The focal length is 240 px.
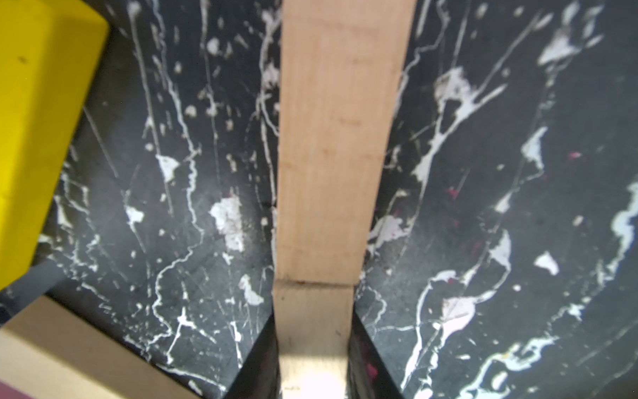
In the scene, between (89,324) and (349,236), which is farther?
(89,324)

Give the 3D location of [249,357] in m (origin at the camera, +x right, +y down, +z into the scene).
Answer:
(-0.020, 0.044, 0.071)

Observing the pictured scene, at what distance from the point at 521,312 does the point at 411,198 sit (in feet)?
0.226

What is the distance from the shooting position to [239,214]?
0.077m

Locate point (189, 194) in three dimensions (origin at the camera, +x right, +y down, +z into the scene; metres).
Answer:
(-0.041, -0.001, 0.074)

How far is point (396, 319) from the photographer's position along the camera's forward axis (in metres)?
0.096

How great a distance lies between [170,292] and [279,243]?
57mm

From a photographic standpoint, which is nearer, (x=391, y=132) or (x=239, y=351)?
(x=391, y=132)

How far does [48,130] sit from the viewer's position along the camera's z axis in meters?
0.057

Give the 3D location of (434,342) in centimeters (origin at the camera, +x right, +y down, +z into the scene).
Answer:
(4.9, 5.6, 10.2)

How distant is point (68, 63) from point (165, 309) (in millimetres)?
82

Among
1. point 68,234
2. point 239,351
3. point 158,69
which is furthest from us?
point 239,351

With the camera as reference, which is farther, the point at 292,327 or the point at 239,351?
the point at 239,351

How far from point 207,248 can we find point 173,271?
1.7cm

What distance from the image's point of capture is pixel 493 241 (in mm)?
81

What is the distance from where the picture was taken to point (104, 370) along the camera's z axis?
9.5cm

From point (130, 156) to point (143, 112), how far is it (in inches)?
0.54

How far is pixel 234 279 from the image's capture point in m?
0.088

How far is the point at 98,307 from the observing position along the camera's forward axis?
9.4 cm

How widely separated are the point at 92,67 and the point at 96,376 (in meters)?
0.106

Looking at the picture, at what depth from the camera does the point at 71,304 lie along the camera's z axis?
0.307ft

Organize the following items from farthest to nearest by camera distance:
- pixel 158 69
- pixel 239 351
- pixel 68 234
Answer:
pixel 239 351
pixel 68 234
pixel 158 69

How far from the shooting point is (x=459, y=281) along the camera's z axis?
0.088 meters
